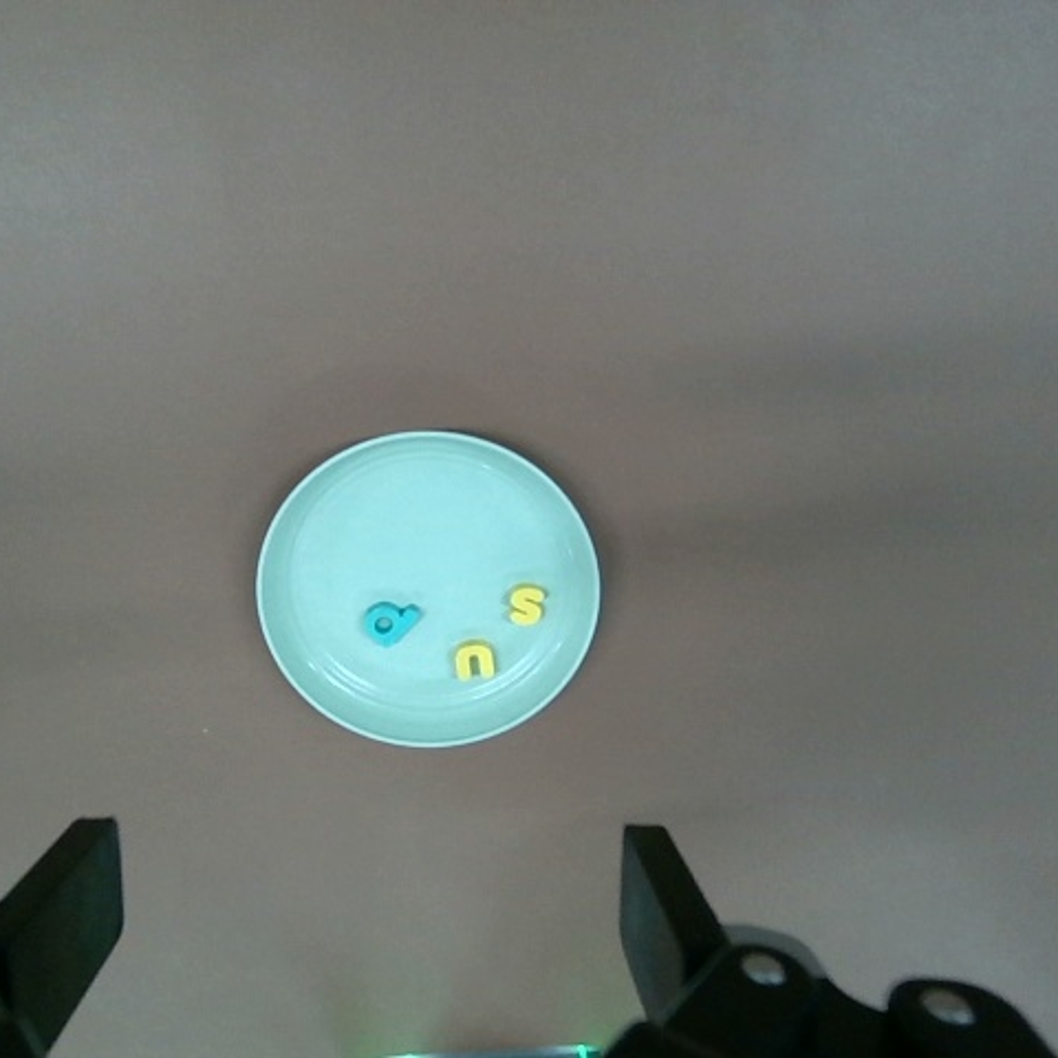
### the blue plate how wide
19.7 cm

### Need depth of the blue plate from the camera.
50.9 cm

